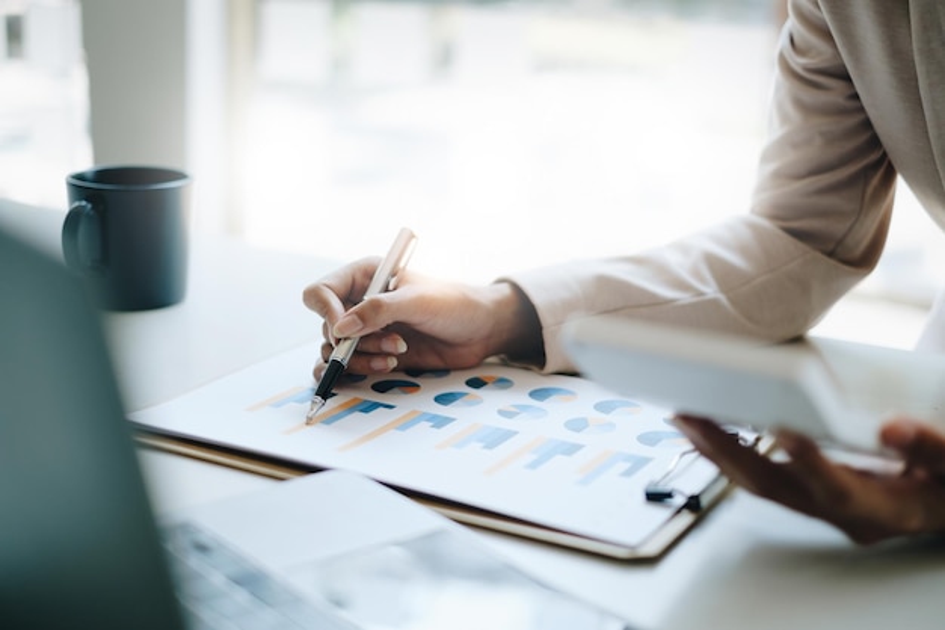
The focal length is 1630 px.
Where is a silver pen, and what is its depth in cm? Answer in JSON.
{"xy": [350, 343], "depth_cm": 96.4}
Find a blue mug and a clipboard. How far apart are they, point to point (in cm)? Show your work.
Blue mug: at (129, 234), depth: about 108.9 cm
Clipboard: at (456, 446), depth: about 88.7 cm
Gap across the image: about 25.4 cm
Depth gap = 108.9 - 88.7 = 20.2 cm
Distance = sqrt(gap across the image^2 + depth gap^2) = sqrt(25.4^2 + 20.2^2) = 32.5 cm
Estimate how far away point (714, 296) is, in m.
1.08
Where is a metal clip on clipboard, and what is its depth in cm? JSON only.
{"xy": [664, 479], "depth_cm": 84.8}
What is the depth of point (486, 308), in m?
1.02
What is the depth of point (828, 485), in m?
0.80
